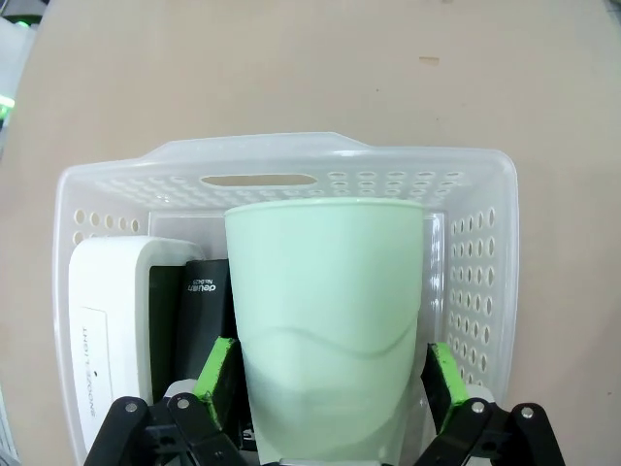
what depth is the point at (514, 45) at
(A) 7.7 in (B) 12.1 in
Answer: (A) 7.7 in
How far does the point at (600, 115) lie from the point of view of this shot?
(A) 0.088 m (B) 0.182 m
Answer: (B) 0.182 m
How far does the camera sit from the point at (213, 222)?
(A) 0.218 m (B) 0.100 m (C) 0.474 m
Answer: (A) 0.218 m
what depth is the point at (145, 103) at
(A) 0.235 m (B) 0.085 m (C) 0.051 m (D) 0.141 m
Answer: (A) 0.235 m
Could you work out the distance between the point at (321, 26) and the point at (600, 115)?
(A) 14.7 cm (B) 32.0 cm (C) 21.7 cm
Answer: (C) 21.7 cm
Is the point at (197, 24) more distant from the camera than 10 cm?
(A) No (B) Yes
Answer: (B) Yes
